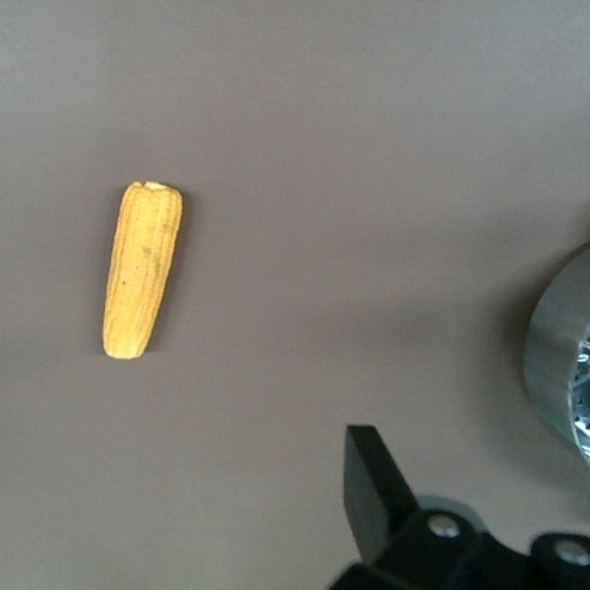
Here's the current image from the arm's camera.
Tell me the width of the corn seen at <150, 218> in the real world. Tell me briefly.
=> The corn seen at <150, 218> measures 0.048 meters across.
What is the real-world size of the corn seen at <150, 218> at its longest? Tell me briefly.
=> From one end to the other, the corn seen at <150, 218> is roughly 0.154 meters.
